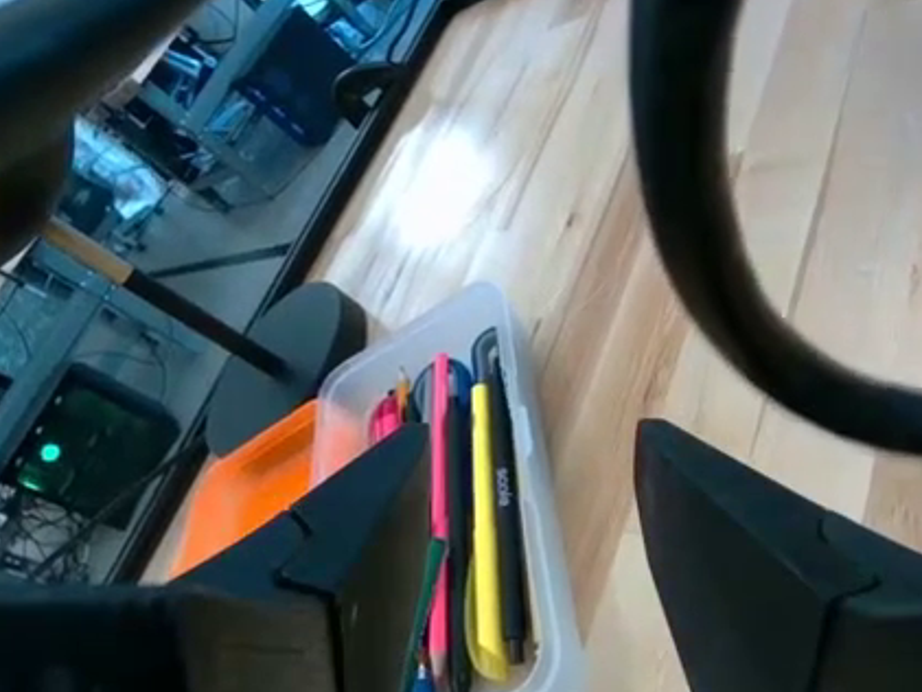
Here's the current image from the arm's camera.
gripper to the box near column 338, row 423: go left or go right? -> left
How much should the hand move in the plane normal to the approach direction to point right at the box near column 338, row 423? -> left by 8.9cm and down by 13.6cm
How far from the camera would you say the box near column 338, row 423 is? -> 41.6cm
